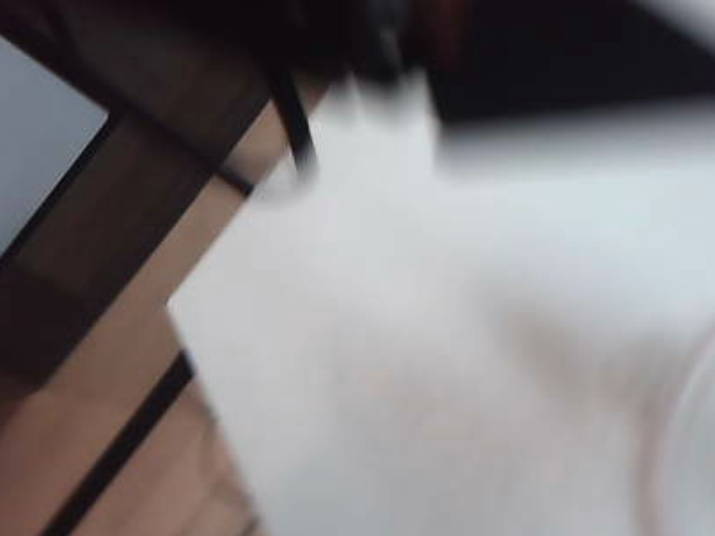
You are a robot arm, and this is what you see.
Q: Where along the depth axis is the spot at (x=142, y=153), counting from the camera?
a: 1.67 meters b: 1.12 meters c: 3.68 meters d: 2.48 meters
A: d
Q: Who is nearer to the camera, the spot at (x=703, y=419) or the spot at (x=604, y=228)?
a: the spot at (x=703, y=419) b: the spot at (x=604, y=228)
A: a
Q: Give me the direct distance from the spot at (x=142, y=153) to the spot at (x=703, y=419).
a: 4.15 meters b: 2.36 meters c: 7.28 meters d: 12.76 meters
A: b
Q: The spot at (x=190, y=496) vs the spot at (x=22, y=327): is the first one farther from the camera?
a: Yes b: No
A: b
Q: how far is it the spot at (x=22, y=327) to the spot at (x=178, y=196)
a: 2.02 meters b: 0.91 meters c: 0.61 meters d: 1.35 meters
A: c
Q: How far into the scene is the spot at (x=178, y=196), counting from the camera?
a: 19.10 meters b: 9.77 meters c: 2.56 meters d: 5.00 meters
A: c
